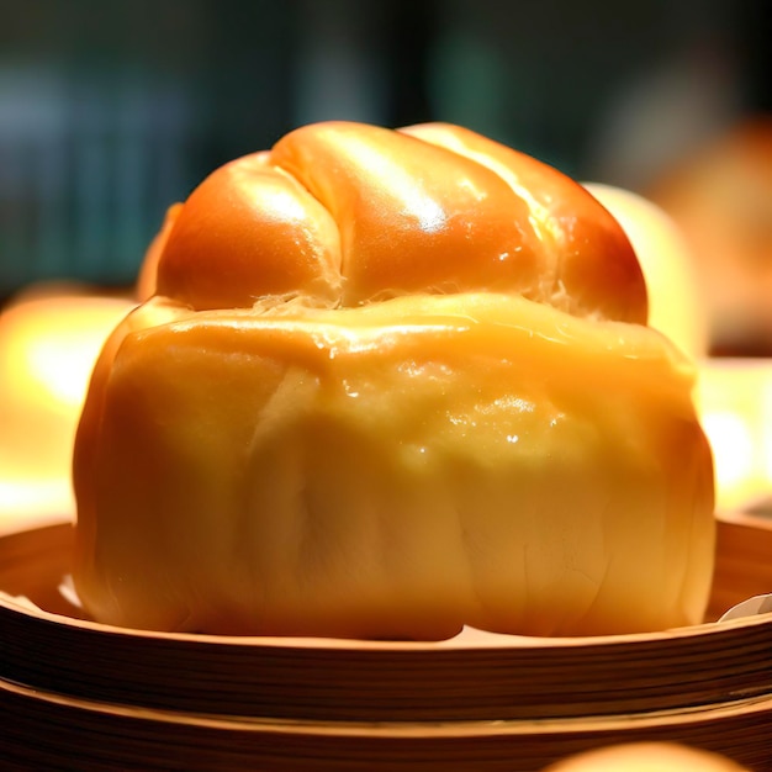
Verify: width of the bread bun at (395, 408) > 0.062 metres? (yes/no)

Yes

Checking: how far is the bread bun at (395, 408) from my camera right now in metres? A rough figure will do.

0.25 metres

